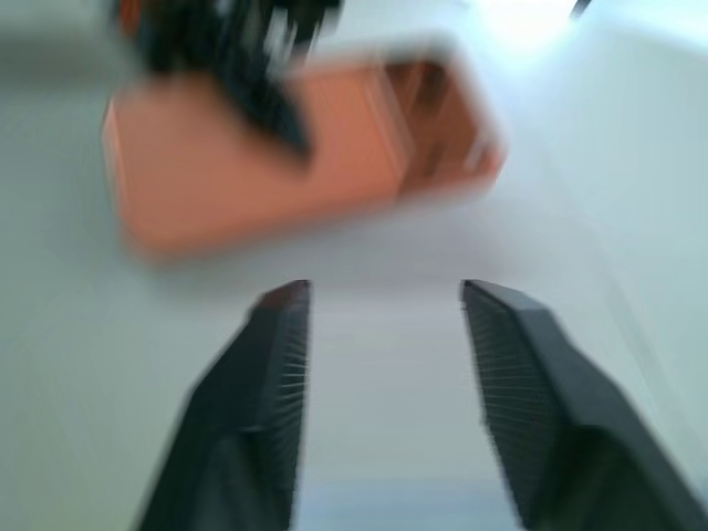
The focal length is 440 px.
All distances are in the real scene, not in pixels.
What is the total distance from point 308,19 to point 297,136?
0.09 m

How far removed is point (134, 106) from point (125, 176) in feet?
0.11

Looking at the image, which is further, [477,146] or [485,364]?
[477,146]

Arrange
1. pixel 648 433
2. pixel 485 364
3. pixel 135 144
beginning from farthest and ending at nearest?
pixel 135 144 → pixel 485 364 → pixel 648 433

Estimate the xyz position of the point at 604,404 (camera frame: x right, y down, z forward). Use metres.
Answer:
(0.036, 0.019, 0.060)

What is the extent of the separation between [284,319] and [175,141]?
14.0cm

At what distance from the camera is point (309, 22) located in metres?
0.24

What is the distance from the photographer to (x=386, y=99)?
209 mm

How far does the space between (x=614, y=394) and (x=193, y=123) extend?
0.18 metres

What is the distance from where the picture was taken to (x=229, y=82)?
187 mm

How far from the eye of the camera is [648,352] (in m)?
0.22

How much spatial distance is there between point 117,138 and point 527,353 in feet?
0.59

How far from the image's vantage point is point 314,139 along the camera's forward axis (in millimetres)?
194

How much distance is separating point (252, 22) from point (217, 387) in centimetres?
19.9

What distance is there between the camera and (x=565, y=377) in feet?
0.20

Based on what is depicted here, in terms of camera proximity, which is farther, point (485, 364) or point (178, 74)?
point (178, 74)

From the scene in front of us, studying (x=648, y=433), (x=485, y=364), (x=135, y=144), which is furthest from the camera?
(x=135, y=144)

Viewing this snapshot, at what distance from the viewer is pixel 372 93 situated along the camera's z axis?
0.683ft

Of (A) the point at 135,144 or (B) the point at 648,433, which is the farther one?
(A) the point at 135,144

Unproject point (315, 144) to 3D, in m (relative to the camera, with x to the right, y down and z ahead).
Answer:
(-0.014, -0.054, 0.194)

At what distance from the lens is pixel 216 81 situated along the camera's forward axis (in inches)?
7.51

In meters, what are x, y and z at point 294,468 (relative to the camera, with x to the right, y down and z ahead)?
(-0.009, 0.034, 0.073)

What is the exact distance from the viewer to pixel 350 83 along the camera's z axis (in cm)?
20.7
